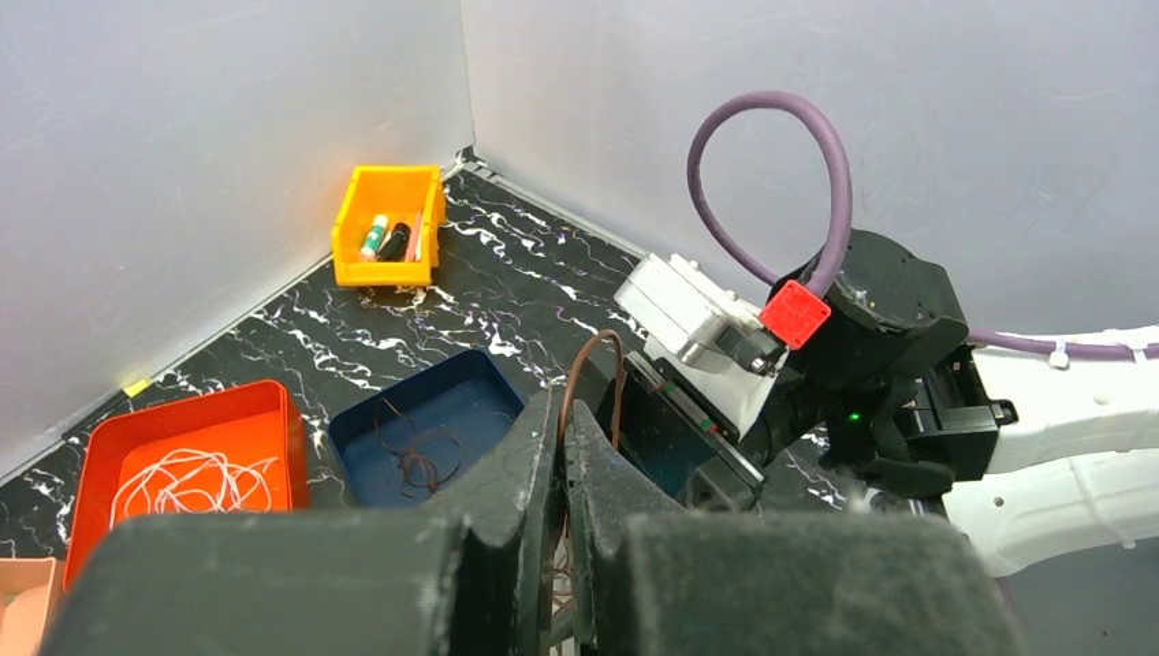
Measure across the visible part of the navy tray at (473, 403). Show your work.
Real size ~ 19.5 cm
Opposite edges: (345, 477), (512, 389)
Apparent size = sqrt((512 - 345)**2 + (477 - 389)**2) = 189 px
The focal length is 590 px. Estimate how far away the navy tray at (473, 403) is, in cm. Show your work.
Distance = focal length * real size / apparent size = 590 * 19.5 / 189 = 60.9 cm
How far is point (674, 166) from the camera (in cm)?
75.1
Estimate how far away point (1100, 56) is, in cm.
44.2
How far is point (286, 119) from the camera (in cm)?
69.9
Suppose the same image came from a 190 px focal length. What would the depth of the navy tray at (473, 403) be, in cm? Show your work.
Distance = focal length * real size / apparent size = 190 * 19.5 / 189 = 19.6 cm
